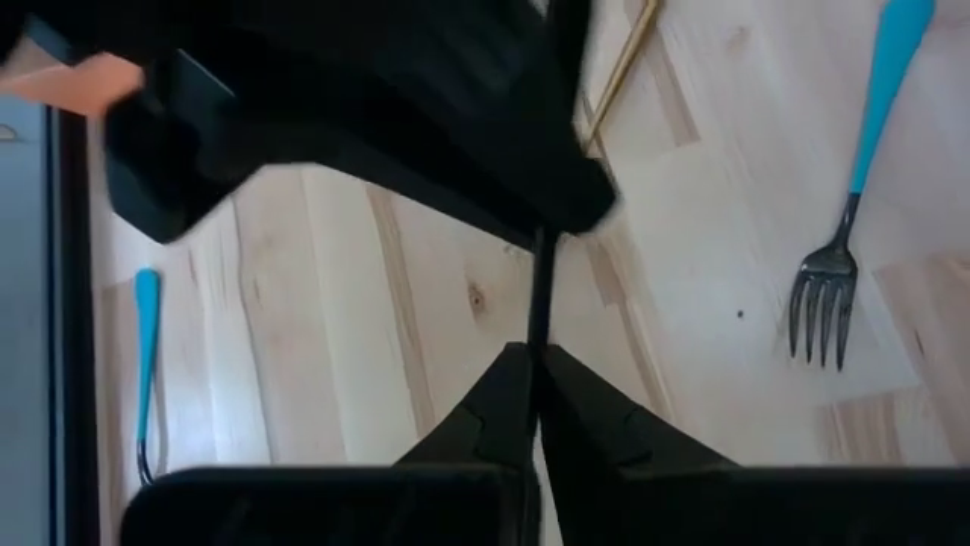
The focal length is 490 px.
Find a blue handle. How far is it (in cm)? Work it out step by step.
Location: (146, 279)
Opposite edges: (147, 269), (147, 419)
Apparent size = 419 - 269 = 150 px
Real size ≈ 9.8 cm
Depth = focal length × real size / apparent size = 490 × 9.8 / 150 = 32.0 cm
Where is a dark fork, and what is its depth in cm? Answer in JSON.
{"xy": [826, 275], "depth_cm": 20.6}
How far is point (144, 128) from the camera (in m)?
0.117
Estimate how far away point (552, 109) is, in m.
0.097
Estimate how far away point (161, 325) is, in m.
0.318
